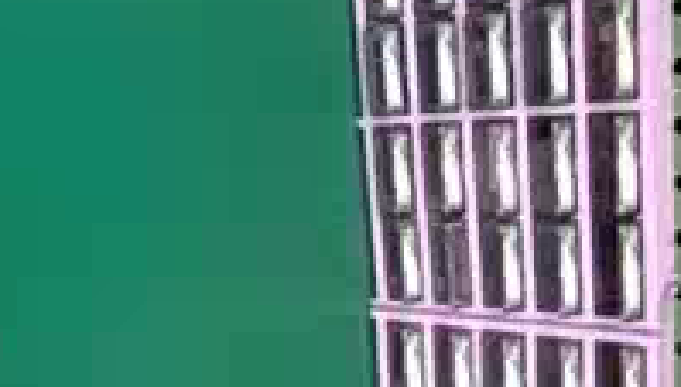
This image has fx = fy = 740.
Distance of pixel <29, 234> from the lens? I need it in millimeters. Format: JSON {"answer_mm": 329}
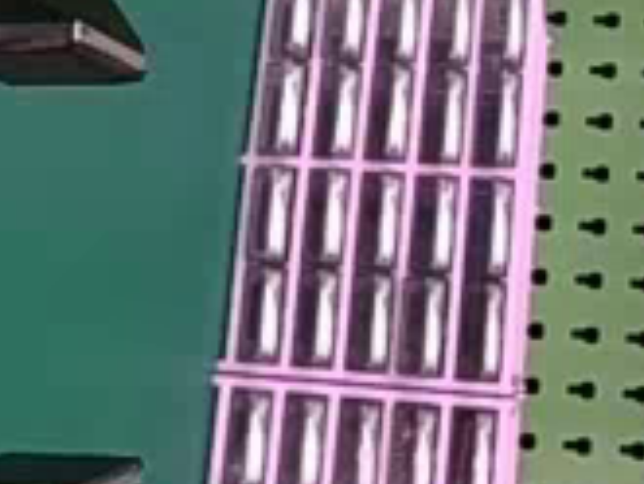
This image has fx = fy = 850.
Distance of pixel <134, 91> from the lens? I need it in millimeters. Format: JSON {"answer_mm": 535}
